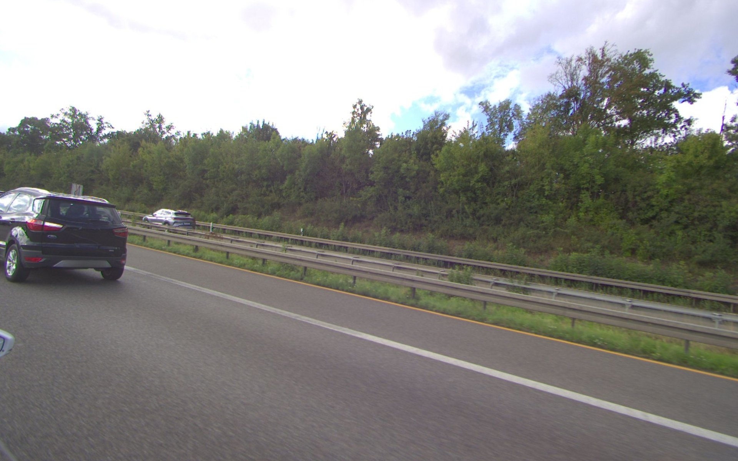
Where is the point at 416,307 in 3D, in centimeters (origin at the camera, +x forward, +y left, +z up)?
(983, -119, -166)

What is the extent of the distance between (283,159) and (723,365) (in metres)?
34.1

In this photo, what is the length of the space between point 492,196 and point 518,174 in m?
2.25

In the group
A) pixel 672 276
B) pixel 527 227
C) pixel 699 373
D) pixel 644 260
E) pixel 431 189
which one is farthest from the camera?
pixel 431 189

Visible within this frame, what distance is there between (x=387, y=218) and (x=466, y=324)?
2026 cm

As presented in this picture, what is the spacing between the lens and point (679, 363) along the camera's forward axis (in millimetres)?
7107

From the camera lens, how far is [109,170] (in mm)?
51951

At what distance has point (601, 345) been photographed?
7718 millimetres

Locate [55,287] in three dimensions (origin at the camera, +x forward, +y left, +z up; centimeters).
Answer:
(665, 552, -79)

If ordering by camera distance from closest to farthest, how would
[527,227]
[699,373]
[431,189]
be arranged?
[699,373]
[527,227]
[431,189]

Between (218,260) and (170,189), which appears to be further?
(170,189)

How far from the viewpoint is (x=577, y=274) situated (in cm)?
1987

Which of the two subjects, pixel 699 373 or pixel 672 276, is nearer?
pixel 699 373

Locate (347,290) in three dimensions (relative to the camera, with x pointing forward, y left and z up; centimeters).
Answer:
(1111, 67, -140)

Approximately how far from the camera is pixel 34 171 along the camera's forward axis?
2796 inches

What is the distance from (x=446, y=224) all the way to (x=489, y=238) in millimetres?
3334

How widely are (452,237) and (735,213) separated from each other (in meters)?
14.6

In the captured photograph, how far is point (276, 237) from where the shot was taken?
31.2 metres

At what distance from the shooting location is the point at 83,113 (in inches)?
2990

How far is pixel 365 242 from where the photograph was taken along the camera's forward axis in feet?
90.4

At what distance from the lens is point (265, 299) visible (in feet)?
26.5

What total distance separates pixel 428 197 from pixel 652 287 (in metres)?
14.8

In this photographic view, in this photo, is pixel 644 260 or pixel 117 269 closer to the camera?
pixel 117 269
